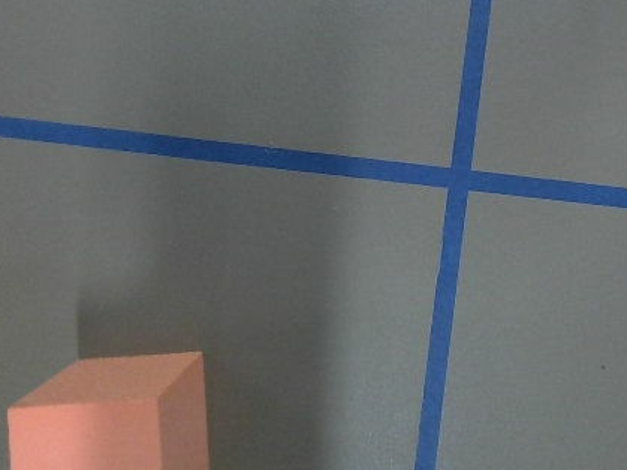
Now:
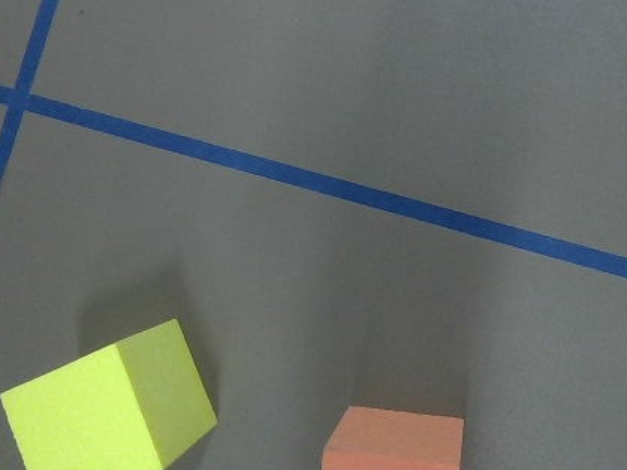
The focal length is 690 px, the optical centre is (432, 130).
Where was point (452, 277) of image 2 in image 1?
[169, 206]
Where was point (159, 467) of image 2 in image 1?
out of view
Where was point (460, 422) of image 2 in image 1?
[194, 356]
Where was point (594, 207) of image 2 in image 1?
[310, 108]
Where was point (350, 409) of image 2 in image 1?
[78, 362]
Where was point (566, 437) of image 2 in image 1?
[312, 351]
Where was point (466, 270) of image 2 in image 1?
[182, 196]
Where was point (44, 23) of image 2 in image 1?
out of view
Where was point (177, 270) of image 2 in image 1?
out of view
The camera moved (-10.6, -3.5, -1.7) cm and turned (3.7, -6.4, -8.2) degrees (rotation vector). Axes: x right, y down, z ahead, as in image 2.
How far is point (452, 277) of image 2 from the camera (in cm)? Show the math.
Match in image 1: (169, 206)
Lens distortion: small
Corrected for the turn = (169, 206) rotated by (-3.7, 6.4, 8.2) degrees = (241, 216)
Disparity in x = 241 − 452 = -211 px
Pixels from centre = 241 − 432 = -191 px
Depth = (focal length × move right − pixels from centre × move ahead) / disparity = (690 × (-10.6) − (-191) × (-1.7)) / (-211) = (-7314 − 324.7) / (-211) = -7638.7 / (-211) = 36.2 cm
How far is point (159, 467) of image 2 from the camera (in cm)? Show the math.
Match in image 1: out of view, so can't triangulate
Depth by eye ≈ 30.3 cm
